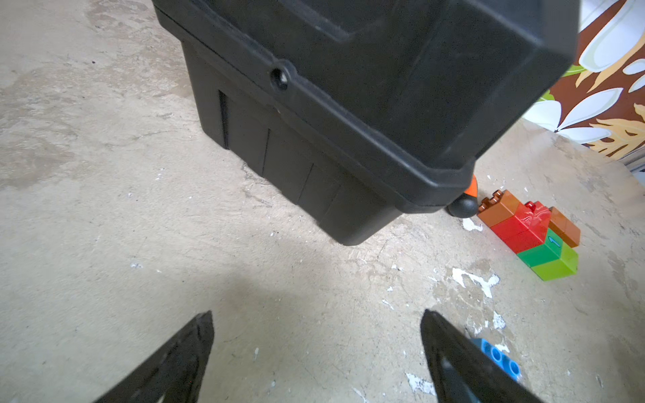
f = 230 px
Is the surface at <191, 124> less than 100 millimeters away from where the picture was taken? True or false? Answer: false
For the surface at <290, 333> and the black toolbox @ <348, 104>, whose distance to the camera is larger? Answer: the surface at <290, 333>
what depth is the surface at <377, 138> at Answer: approximately 106 millimeters
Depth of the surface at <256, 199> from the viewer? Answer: approximately 199 millimeters
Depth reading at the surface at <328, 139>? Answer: approximately 116 millimeters
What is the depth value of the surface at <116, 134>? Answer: approximately 190 millimeters
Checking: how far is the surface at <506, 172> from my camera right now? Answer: approximately 354 millimeters
